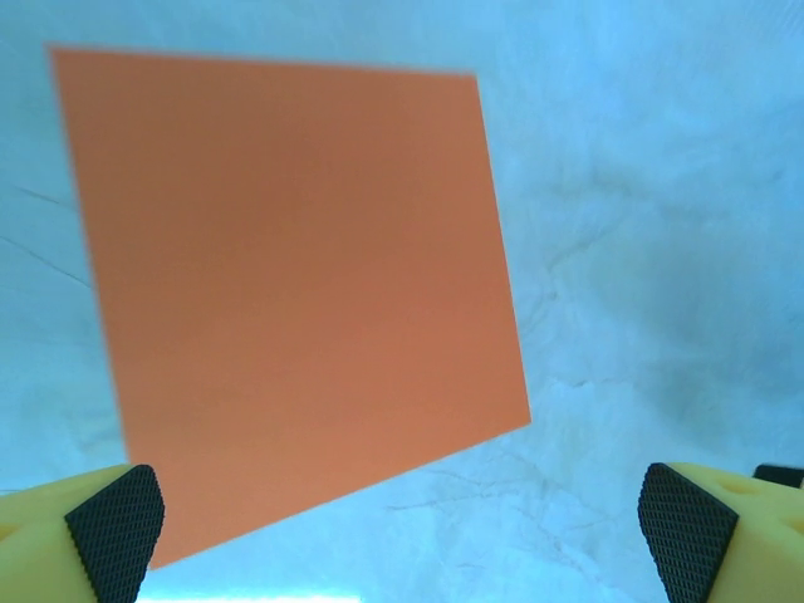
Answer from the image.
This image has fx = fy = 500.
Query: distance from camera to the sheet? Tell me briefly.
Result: About 0.209 metres.
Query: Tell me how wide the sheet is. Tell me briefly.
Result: Probably around 0.188 metres.
